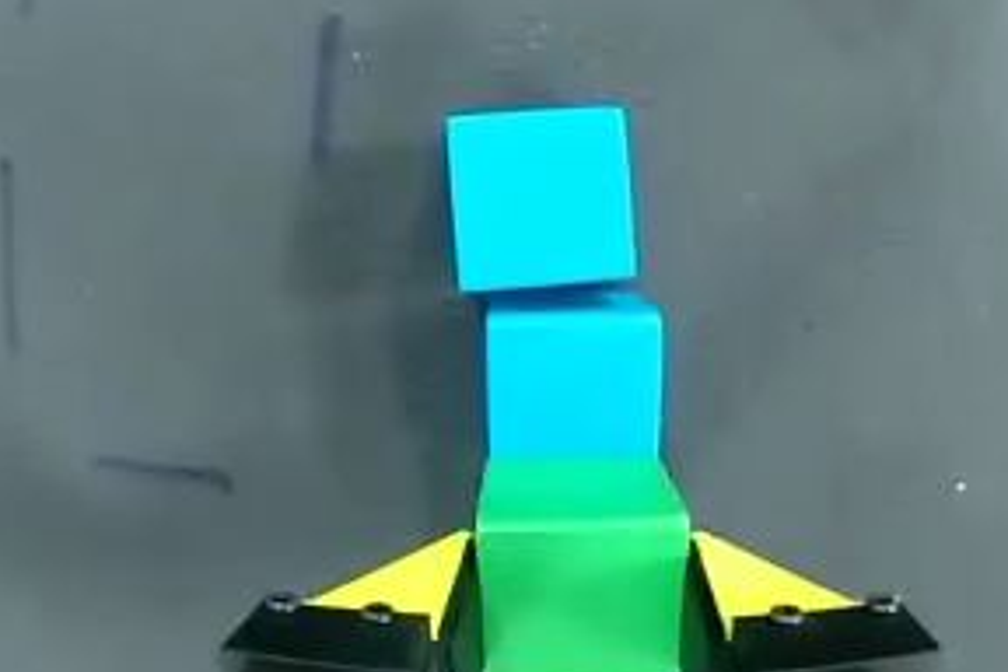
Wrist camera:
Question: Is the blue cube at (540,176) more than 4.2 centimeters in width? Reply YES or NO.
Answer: NO.

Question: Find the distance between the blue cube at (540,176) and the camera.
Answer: That's 12.2 centimeters.

